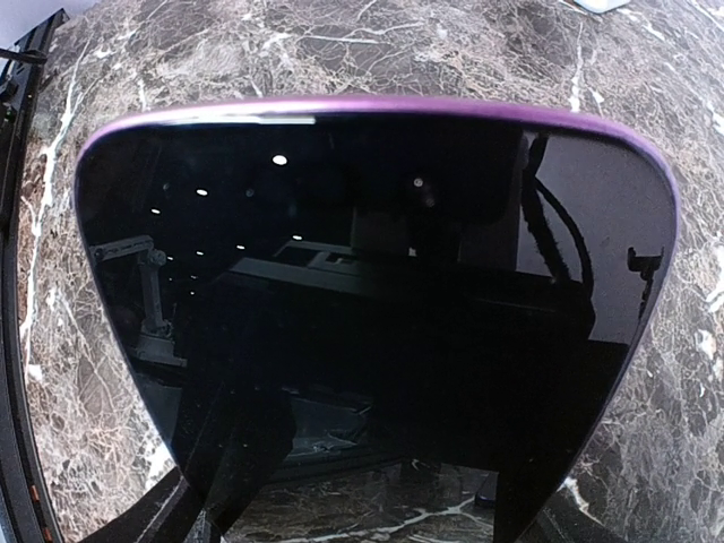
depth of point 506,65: 18.6 cm.
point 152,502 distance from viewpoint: 6.3 cm.
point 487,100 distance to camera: 17.9 cm.
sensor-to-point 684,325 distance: 13.2 cm.
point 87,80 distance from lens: 22.6 cm.
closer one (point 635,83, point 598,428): Point 598,428.
